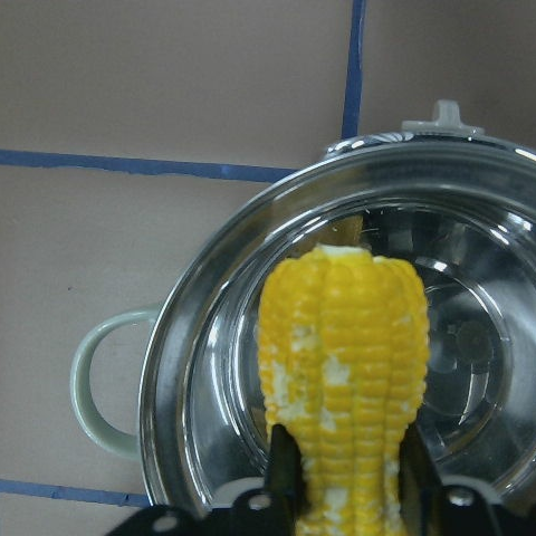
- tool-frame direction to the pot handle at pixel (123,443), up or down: down
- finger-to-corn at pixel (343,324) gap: 4.5cm
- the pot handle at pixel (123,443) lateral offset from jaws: 9.5cm to the left
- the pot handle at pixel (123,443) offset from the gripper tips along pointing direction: 7.4cm
